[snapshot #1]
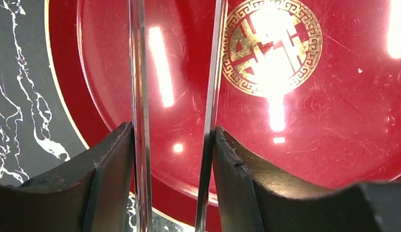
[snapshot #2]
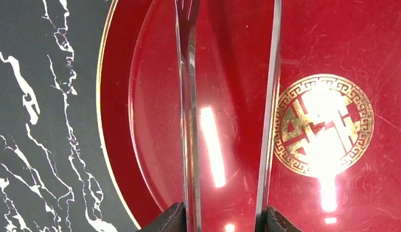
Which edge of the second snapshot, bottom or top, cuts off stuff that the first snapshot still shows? Bottom.
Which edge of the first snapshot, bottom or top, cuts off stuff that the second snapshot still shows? Top.
